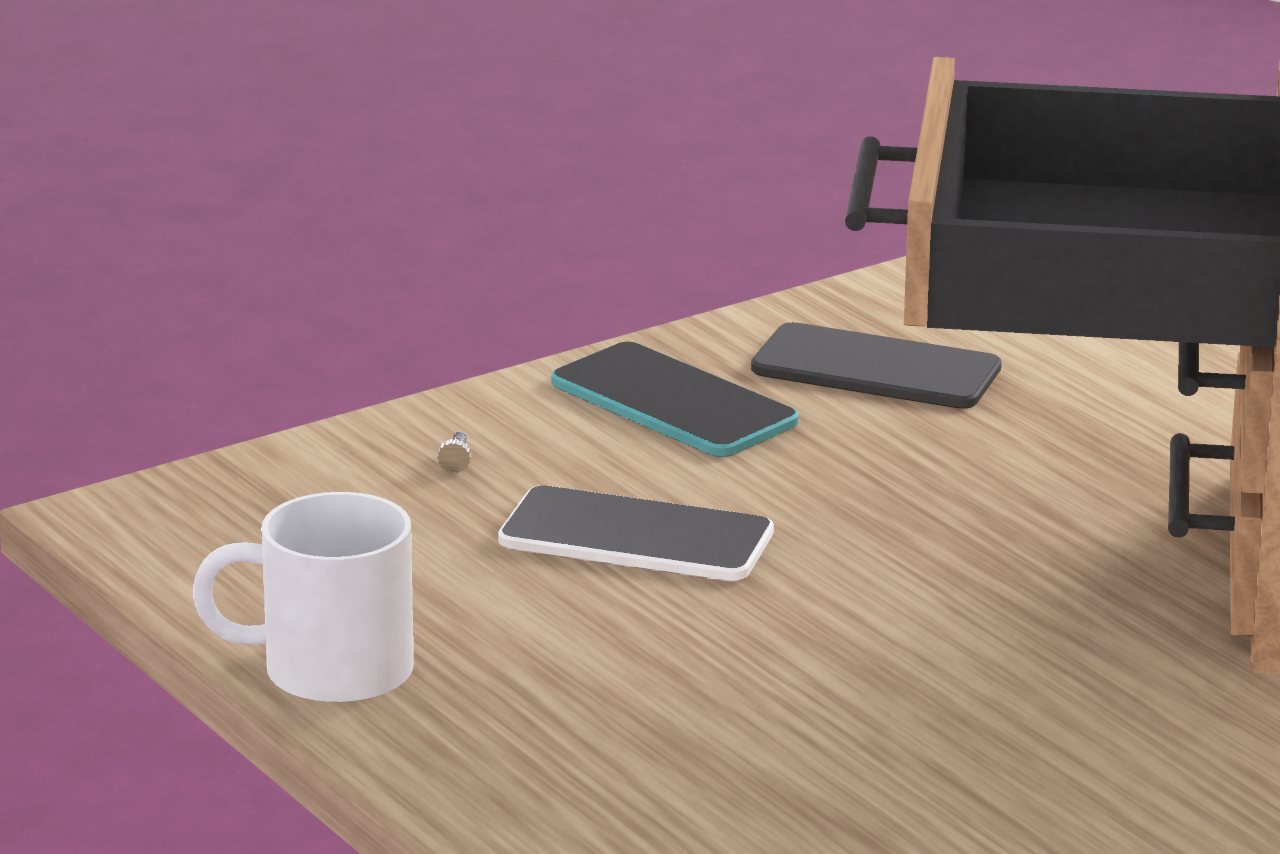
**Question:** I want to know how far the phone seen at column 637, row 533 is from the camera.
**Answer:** 2.34 m

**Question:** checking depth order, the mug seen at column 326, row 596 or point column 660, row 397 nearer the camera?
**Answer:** the mug seen at column 326, row 596

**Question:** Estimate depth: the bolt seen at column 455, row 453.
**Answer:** 2.42 m

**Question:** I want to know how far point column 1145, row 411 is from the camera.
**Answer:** 2.50 m

